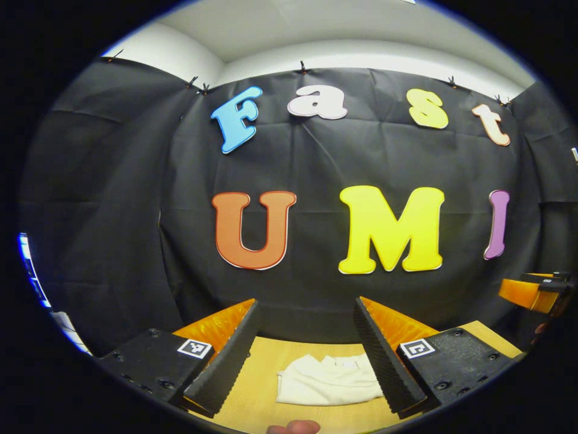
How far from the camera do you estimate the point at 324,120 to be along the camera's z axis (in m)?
0.591

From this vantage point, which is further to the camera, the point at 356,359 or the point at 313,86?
the point at 313,86

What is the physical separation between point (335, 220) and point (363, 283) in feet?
0.788

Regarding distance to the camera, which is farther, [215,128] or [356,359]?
[215,128]

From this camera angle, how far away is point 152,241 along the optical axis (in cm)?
64.6

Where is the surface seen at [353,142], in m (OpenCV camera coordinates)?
(0.205, -0.280, 0.563)

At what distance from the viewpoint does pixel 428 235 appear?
1.564 feet

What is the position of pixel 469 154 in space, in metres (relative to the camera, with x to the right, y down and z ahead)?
(0.659, -0.280, 0.439)

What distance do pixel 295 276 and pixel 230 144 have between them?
0.585 meters

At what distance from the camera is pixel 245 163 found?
659mm

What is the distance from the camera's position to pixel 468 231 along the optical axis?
0.436m

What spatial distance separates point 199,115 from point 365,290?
105.8 centimetres

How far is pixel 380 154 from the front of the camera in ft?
1.759

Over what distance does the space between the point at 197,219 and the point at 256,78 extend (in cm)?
76.8

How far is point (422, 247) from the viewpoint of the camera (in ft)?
1.570

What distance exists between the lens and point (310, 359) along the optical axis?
453 millimetres
